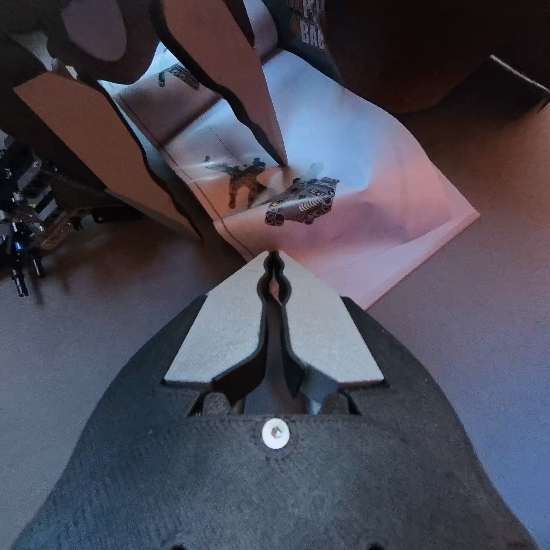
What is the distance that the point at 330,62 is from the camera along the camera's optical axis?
149mm

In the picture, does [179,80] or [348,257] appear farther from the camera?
[179,80]

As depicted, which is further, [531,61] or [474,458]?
[531,61]

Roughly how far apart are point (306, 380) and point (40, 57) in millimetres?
150

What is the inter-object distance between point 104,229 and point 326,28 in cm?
20.5

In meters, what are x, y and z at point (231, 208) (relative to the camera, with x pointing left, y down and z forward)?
(0.031, -0.047, 0.163)

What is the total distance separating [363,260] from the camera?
14.5 centimetres

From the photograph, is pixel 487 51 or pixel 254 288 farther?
pixel 487 51

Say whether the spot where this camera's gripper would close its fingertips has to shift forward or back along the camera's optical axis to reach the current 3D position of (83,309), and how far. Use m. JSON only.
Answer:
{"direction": "forward", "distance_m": 0.022}

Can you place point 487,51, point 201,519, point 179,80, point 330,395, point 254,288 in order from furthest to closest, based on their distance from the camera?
point 179,80, point 487,51, point 254,288, point 330,395, point 201,519

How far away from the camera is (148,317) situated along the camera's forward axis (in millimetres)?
165

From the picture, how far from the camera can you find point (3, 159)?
0.128 meters

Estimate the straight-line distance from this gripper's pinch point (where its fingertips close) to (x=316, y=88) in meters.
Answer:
0.128

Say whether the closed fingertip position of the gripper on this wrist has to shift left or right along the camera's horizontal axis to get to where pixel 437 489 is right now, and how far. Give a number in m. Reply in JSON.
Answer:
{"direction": "right", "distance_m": 0.030}

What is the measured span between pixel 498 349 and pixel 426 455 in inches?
4.73

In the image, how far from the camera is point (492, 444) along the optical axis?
0.388 ft

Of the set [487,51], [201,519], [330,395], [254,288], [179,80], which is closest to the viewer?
[201,519]

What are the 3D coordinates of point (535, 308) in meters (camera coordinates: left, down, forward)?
(-0.142, 0.018, 0.126)

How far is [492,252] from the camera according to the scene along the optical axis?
0.134 metres

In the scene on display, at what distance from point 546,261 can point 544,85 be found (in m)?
0.115

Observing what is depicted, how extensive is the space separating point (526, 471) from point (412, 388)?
121 mm

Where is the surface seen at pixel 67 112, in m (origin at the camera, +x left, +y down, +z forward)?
(0.081, -0.064, 0.090)

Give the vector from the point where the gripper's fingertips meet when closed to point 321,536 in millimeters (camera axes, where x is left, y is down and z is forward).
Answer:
(-8, 56, -115)

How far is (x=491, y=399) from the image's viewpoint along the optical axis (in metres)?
0.122

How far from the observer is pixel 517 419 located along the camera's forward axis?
11.8 centimetres

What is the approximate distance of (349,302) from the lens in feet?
0.307
